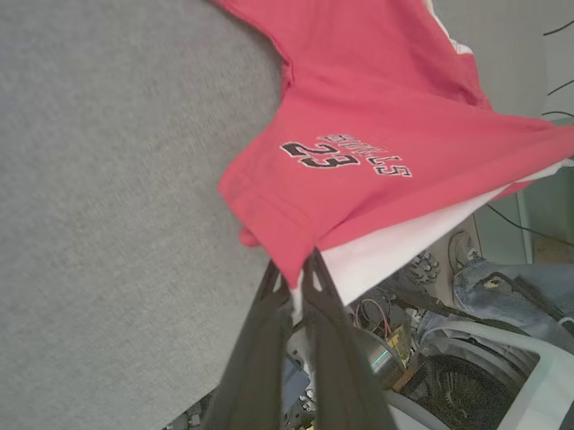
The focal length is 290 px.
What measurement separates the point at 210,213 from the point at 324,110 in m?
0.113

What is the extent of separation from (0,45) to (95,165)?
76 mm

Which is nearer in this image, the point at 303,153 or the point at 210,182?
the point at 303,153

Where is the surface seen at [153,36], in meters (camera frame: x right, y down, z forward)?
(-0.084, -0.113, 0.188)

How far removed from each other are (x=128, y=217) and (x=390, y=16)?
27.5 cm

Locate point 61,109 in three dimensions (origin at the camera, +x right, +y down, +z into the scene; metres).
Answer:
(-0.127, -0.060, 0.167)

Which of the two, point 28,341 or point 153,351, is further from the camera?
point 153,351

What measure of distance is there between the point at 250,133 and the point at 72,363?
19.5cm

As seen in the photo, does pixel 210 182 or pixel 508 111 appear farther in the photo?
pixel 508 111

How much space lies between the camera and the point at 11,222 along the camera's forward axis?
159 mm

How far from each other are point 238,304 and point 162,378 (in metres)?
0.076

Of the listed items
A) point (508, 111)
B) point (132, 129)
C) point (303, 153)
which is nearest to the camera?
point (303, 153)

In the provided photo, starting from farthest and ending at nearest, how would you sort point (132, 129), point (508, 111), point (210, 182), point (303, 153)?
point (508, 111) > point (210, 182) > point (132, 129) > point (303, 153)

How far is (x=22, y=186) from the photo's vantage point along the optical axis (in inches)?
6.31

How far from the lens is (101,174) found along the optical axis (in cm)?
17.8

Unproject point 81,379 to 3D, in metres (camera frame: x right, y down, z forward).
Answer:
(-0.134, 0.107, 0.183)

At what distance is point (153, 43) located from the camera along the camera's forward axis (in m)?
0.188

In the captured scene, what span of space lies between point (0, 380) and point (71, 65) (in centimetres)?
18.8

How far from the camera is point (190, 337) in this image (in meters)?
0.219

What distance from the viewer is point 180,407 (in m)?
0.222

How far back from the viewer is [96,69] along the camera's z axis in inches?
6.85

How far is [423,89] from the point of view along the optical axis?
284 millimetres

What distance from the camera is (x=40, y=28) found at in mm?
161
